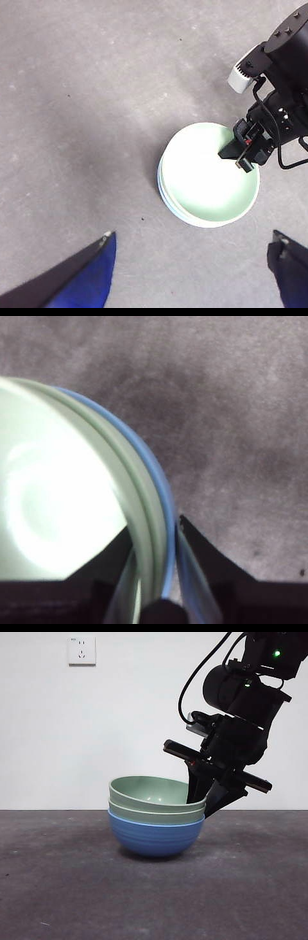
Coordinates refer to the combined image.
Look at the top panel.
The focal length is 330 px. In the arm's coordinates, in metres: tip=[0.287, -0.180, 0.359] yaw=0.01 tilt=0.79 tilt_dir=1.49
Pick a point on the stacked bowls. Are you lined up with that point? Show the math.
Stacked bowls: pixel (206, 179)
Going straight down, the gripper lands at: (173, 302)
Offset right in the image ≈ 0.043 m
Offset up in the image ≈ 0.156 m
Image right, in the arm's axes = (cos(yaw), sin(yaw)) = (cos(0.01), sin(0.01)) = (1.000, 0.010)
Image up, in the arm's axes = (-sin(yaw), cos(yaw)) = (-0.010, 1.000)
Move = offset right × image right + offset up × image up = 0.043 × (1.000, 0.010) + 0.156 × (-0.010, 1.000) = (0.041, 0.156) m
Goal = tip + move = (0.287, -0.180) + (0.041, 0.156) = (0.328, -0.024) m
Distance to move = √(0.041² + 0.156²) = 0.161 m
Lined up (within 0.02 m)? 0.161 ≥ 0.02, so no
